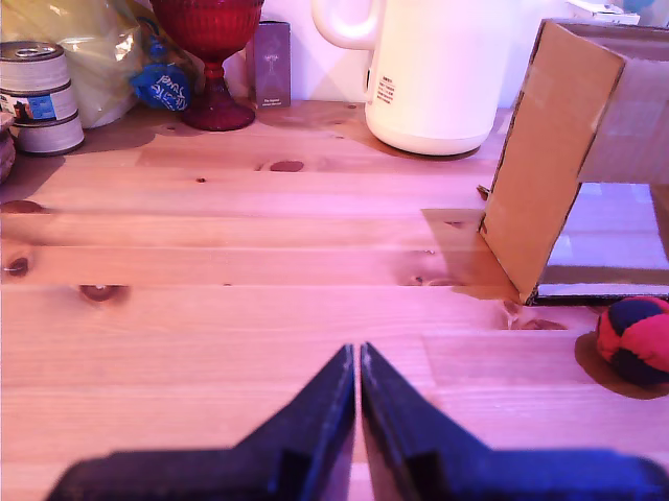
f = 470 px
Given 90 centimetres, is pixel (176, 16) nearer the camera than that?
Yes.
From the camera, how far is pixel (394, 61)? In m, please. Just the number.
0.514
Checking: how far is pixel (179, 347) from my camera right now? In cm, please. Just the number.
29.9
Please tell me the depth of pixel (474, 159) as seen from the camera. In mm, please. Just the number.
560
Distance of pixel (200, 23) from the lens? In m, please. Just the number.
0.501
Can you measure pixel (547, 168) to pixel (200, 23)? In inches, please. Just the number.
15.2
